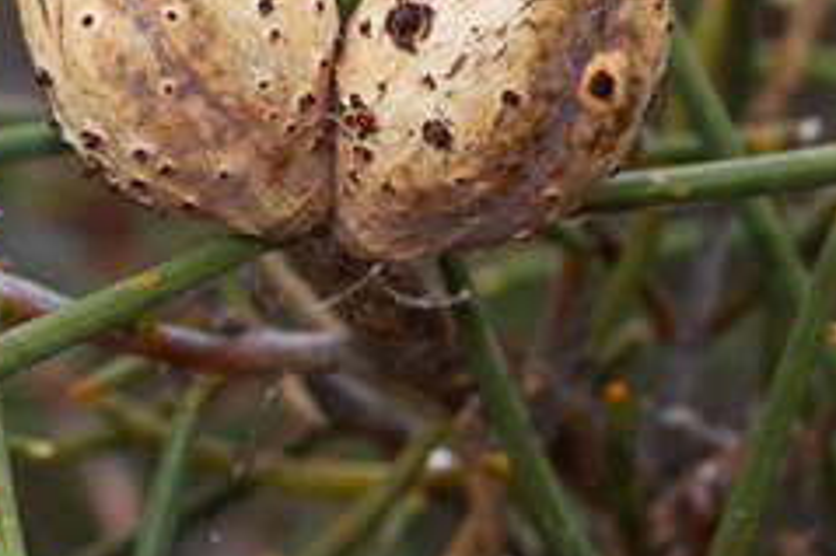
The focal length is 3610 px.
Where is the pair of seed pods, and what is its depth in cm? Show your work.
Position in the image: (323, 92)
Edge pixels: (22, 15), (645, 106)
Size in pixels = sqrt((645 - 22)^2 + (106 - 15)^2) = 630 px
Real size ≈ 3.9 cm
Distance from the camera = focal length * real size / size in pixels = 3610 * 3.9 / 630 = 22.3 cm
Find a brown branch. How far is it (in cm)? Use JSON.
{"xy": [43, 298], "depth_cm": 26.0}
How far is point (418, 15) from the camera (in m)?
0.222
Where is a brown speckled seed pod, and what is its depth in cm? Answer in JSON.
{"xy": [183, 40], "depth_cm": 22.2}
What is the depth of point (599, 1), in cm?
22.4
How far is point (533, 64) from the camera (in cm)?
22.2
